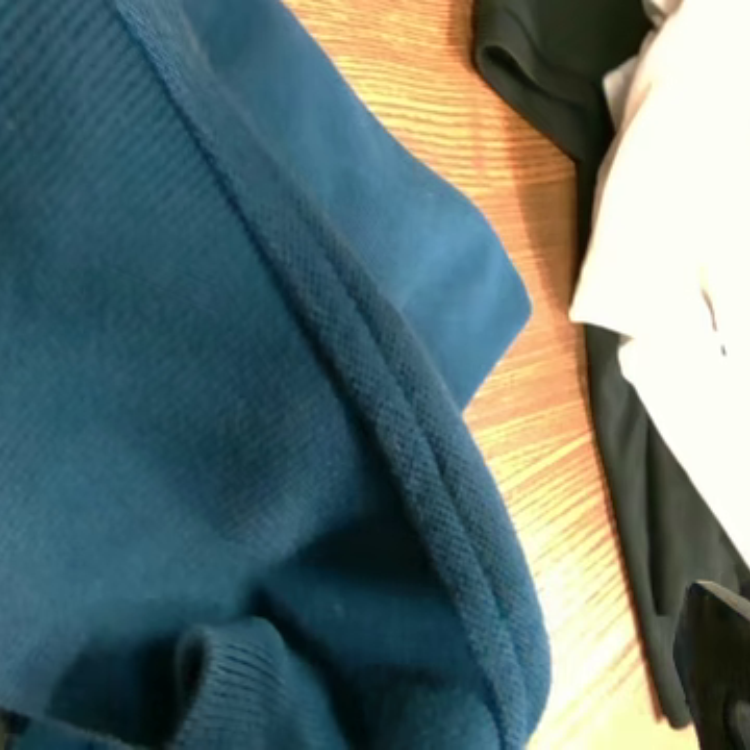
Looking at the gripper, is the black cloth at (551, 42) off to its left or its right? right
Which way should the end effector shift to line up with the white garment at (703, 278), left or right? right
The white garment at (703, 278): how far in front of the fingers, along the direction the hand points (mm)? 239 millimetres
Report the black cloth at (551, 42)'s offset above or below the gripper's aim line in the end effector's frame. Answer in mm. up: 74 millimetres
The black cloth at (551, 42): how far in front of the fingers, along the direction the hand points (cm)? 24.6 centimetres
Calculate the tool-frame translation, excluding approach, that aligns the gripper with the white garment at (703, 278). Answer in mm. right: 167 millimetres and down: 27 millimetres
